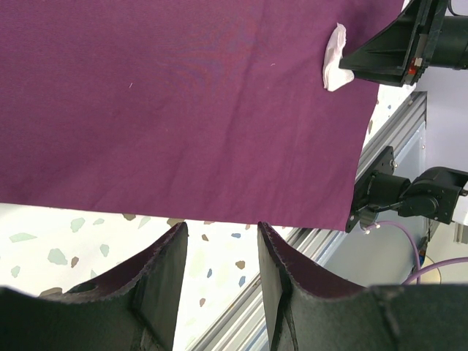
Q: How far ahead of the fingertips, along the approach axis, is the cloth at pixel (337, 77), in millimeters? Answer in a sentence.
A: The cloth at pixel (337, 77) lies ahead of the gripper tips, along the gripper axis, by 274 mm.
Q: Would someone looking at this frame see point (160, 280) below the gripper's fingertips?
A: Yes.
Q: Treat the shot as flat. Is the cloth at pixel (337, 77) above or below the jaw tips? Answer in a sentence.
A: In the shot, the cloth at pixel (337, 77) is above the jaw tips.
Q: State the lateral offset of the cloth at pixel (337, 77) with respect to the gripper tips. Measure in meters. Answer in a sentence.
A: Lining my fingers up with the cloth at pixel (337, 77) takes a sideways move of 0.143 m right.
